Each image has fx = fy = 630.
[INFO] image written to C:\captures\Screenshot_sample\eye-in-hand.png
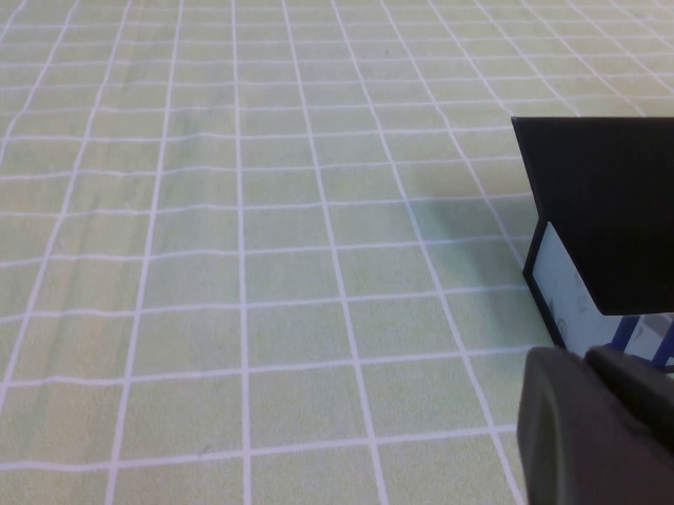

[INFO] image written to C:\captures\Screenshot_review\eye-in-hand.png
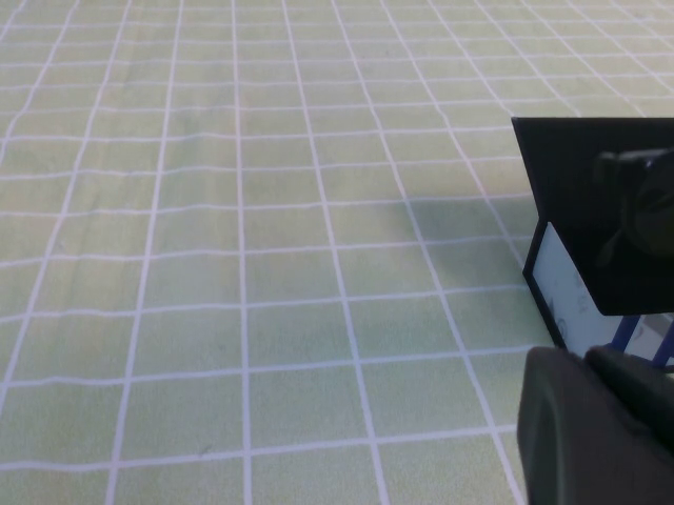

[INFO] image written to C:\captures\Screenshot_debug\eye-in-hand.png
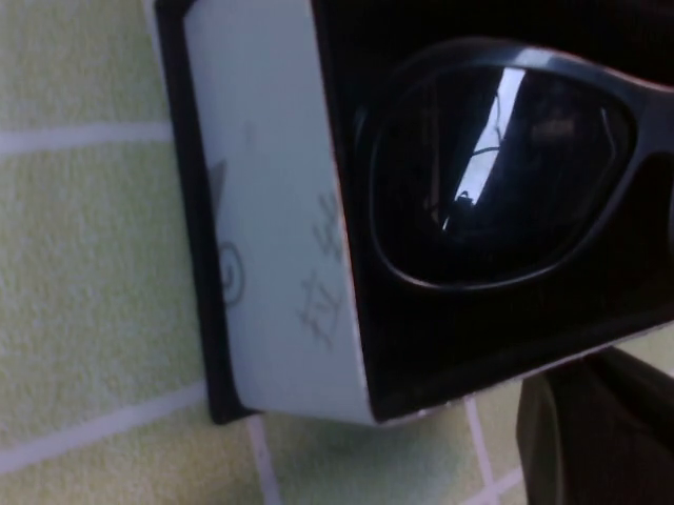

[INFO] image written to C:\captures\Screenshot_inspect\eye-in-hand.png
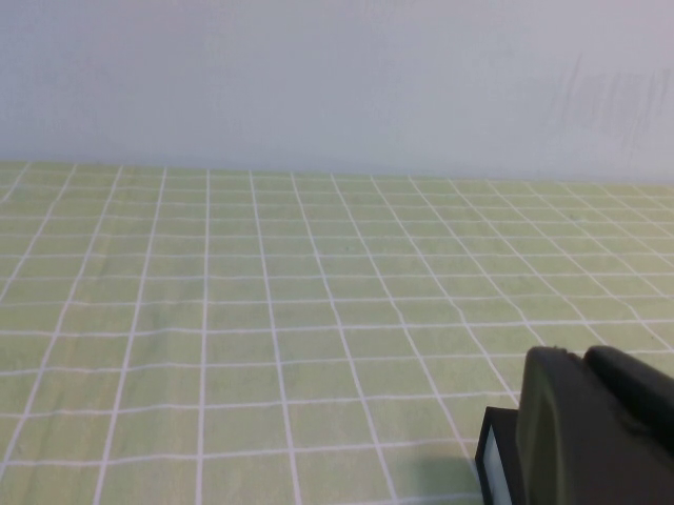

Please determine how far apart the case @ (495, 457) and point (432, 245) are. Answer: 32.2 centimeters
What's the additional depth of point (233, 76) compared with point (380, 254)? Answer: 10.9 centimeters
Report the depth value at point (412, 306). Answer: 52.0 centimeters
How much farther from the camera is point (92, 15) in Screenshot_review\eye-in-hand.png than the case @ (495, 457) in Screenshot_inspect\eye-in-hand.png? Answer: 26.7 centimeters
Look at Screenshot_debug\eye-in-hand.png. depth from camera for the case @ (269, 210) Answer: 9.4 centimeters
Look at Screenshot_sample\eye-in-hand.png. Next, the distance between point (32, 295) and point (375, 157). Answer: 22.7 centimeters
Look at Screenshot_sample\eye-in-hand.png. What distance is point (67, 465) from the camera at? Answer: 25.0 centimeters
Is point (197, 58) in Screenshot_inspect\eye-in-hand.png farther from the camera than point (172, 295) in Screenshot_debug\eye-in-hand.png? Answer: yes
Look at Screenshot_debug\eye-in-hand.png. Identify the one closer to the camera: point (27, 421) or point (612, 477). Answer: point (612, 477)
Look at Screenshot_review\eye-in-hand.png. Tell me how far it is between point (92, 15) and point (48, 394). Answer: 43.8 centimeters
